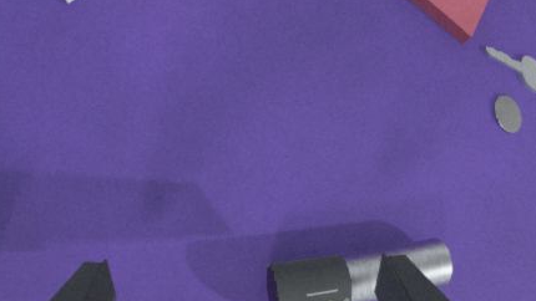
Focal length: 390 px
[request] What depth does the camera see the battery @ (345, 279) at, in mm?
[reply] ~127 mm.
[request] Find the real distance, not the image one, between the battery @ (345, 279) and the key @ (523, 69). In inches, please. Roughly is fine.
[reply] ~6 in.
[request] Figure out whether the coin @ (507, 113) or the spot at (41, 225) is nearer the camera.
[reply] The spot at (41, 225).
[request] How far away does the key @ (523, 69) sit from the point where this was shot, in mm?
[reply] ~188 mm.
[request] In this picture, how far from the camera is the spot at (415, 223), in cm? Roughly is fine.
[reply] ~16 cm.
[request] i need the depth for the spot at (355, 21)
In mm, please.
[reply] ~175 mm.
